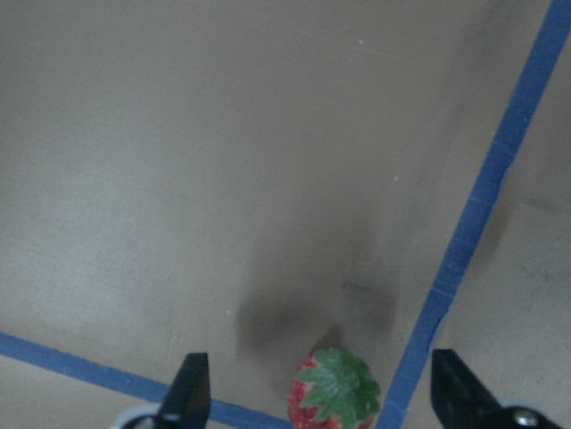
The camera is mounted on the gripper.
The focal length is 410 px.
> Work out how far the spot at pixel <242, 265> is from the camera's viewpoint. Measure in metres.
0.157 m.
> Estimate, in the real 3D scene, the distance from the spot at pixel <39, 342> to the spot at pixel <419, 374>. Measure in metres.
0.151 m.
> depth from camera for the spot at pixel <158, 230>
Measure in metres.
0.155 m.
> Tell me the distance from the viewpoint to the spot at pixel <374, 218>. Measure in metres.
0.153 m.
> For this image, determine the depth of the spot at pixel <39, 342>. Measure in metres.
0.164 m.
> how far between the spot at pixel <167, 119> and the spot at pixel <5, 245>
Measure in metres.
0.079 m.
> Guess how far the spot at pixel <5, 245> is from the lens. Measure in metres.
0.157 m.
